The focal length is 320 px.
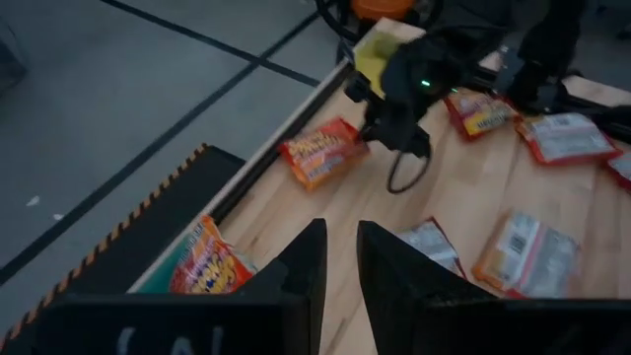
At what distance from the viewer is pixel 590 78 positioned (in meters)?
2.215

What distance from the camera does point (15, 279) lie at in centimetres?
125.8

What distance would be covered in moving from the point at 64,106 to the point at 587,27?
385.8 centimetres

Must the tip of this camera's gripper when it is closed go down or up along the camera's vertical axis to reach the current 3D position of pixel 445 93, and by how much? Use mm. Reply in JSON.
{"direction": "up", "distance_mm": 142}

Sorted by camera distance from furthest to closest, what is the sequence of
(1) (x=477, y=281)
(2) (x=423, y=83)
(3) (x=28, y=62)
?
(3) (x=28, y=62) > (1) (x=477, y=281) > (2) (x=423, y=83)

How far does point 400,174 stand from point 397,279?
0.529 metres

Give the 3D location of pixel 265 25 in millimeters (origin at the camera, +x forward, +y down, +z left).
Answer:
(2472, -1211, 406)

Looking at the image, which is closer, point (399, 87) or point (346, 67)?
point (399, 87)

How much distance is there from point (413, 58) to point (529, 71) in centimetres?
41.8

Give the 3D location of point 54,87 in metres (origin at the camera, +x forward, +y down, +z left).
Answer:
(1.916, -0.568, 1.597)

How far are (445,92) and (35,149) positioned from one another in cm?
202.5

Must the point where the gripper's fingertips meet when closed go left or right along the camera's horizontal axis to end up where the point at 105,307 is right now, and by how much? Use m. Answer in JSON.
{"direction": "left", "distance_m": 0.033}

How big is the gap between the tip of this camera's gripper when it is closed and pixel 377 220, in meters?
0.425

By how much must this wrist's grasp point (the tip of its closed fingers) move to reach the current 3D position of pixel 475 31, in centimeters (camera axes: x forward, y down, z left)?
(28.6, -20.6, -18.7)

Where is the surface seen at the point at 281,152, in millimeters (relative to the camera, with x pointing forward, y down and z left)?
(591, -53, 67)

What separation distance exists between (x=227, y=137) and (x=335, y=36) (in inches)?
47.93

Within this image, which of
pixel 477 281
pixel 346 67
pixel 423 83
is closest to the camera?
pixel 423 83

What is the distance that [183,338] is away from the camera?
35 millimetres

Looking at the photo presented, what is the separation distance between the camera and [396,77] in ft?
1.319

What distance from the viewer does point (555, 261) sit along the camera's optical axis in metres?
0.453

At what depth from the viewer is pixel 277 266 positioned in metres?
0.071

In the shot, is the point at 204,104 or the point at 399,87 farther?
the point at 204,104

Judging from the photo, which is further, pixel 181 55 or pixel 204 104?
pixel 181 55

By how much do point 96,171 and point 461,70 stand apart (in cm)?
174.1

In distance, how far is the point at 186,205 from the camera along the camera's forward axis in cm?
141.9

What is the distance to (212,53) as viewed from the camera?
221.3 centimetres

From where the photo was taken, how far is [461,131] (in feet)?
2.104
